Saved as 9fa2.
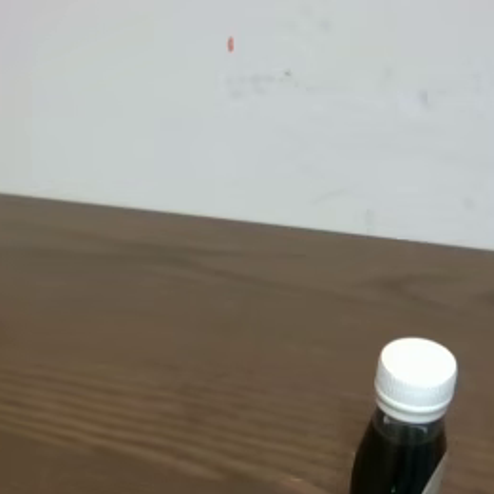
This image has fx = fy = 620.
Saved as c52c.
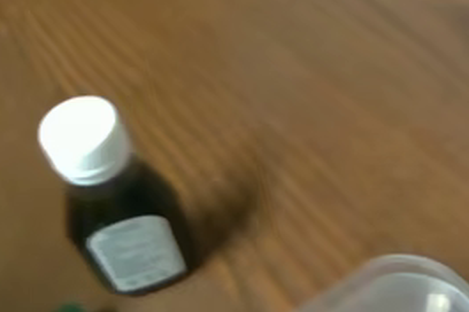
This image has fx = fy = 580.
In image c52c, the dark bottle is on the left.
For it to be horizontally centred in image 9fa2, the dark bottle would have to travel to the left.
